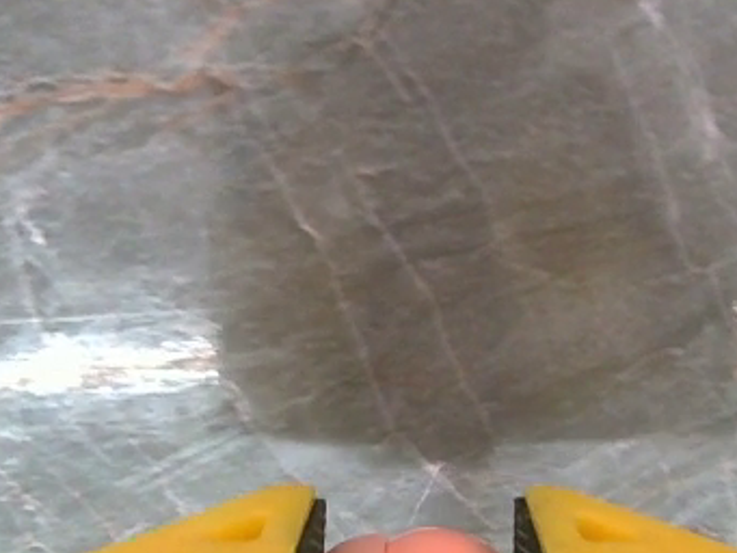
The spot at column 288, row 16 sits 0.086 metres from the camera.
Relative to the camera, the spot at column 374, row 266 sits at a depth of 0.098 metres.
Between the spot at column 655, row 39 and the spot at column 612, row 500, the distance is 0.059 metres.
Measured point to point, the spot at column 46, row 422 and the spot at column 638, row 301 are 0.074 metres apart.
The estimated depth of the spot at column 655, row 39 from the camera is 0.084 metres.
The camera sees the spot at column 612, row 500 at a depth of 0.109 metres.
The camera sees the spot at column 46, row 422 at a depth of 0.110 metres.
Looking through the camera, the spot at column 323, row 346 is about 0.103 metres away.
